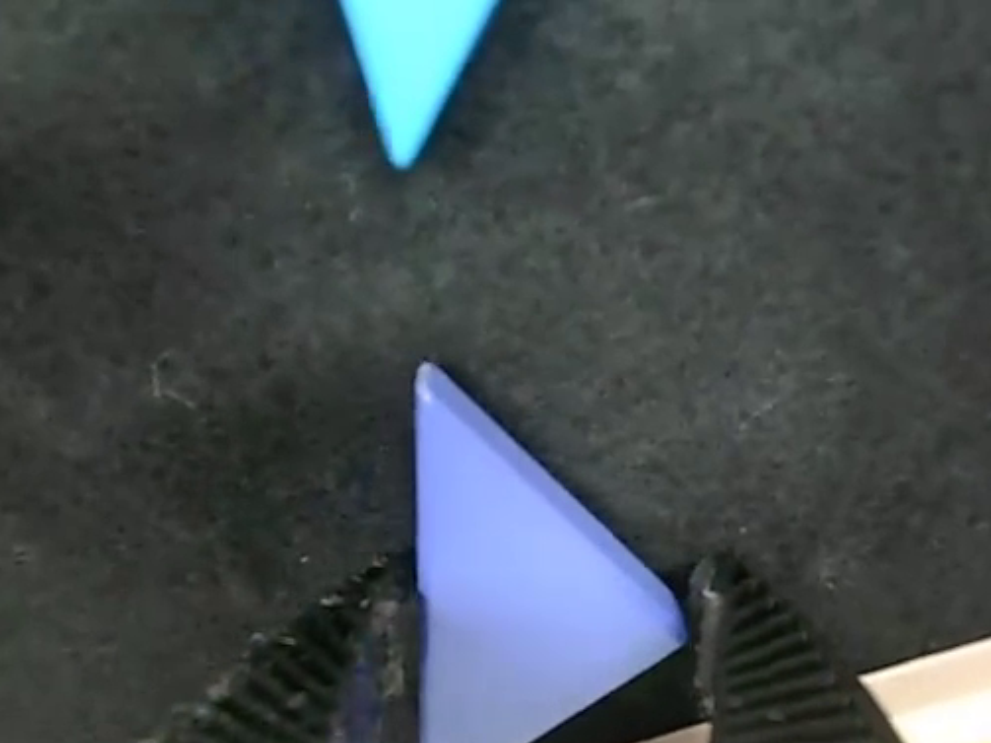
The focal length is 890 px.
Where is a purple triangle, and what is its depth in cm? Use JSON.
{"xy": [507, 590], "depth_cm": 11.0}
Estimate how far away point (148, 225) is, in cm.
9.5
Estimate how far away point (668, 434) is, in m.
0.107
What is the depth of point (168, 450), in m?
0.108
